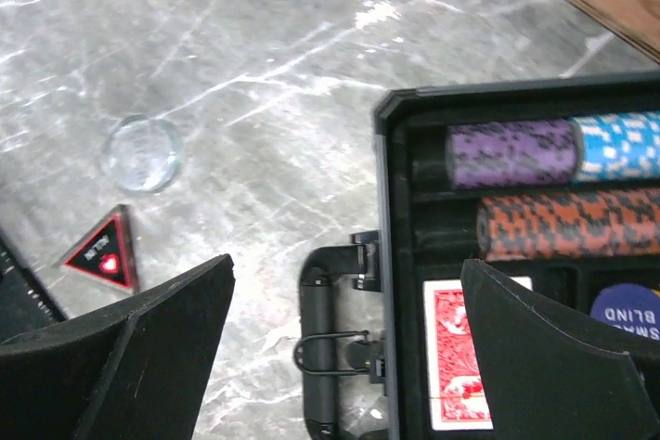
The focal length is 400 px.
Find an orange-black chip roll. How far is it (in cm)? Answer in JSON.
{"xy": [607, 222], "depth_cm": 22.4}
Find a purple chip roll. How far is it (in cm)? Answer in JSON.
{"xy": [512, 152], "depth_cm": 23.0}
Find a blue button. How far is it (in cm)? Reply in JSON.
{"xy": [633, 310], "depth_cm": 24.2}
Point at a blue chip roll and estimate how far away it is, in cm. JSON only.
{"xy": [645, 143], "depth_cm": 22.4}
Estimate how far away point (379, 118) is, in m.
0.236
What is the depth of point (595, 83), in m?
0.227
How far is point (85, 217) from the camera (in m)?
0.307
